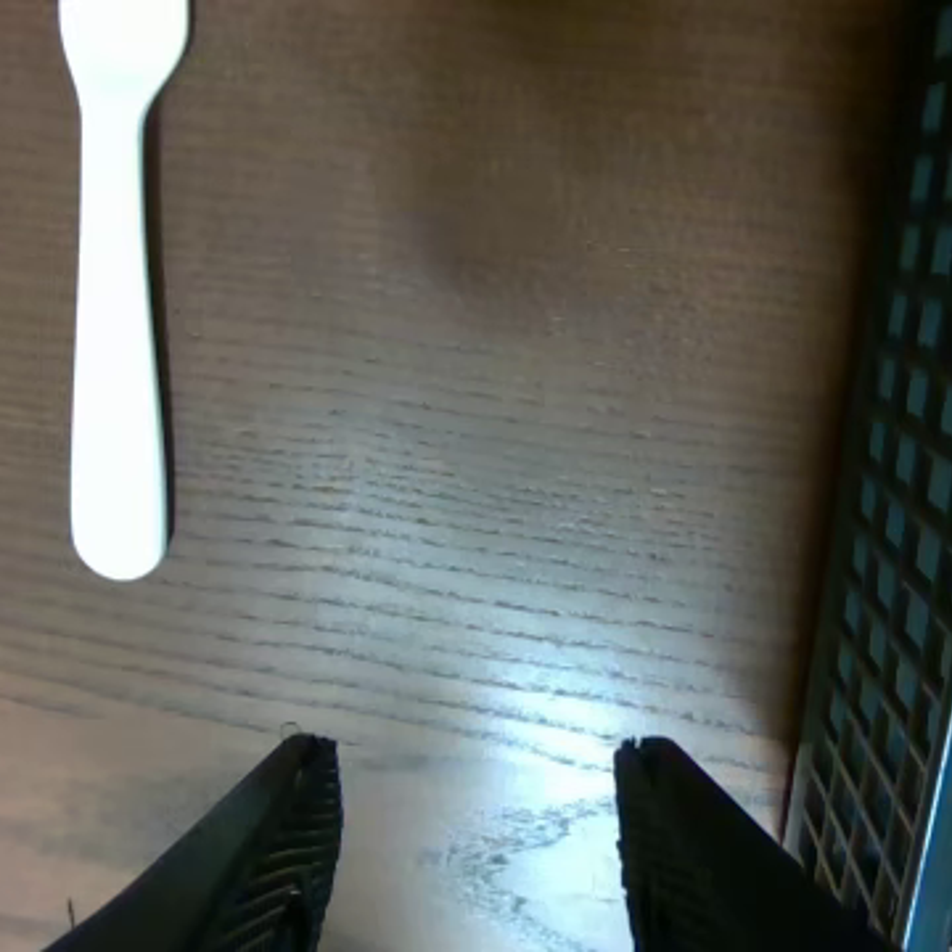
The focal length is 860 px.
the long handle at <117, 432> estimated length (m) = 0.10
the long handle at <117, 432> distance to camera (m) = 0.19
